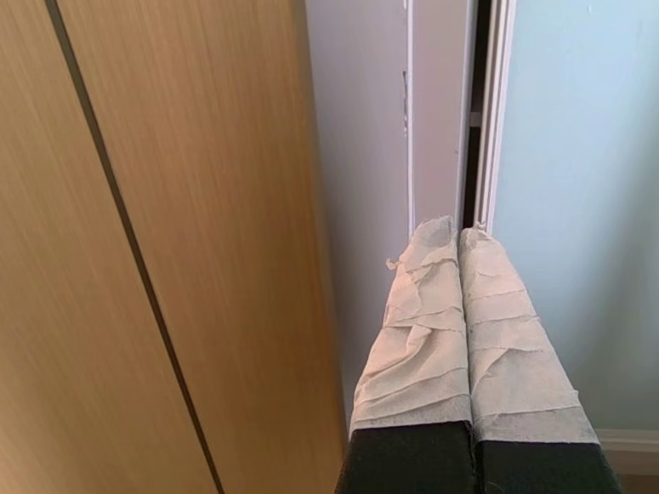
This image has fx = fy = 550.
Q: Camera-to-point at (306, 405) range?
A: 55.2 cm.
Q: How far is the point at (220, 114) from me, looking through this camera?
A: 38.2 cm.
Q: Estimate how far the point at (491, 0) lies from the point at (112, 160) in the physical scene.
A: 32.1 cm.
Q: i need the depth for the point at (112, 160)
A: 40.9 cm.
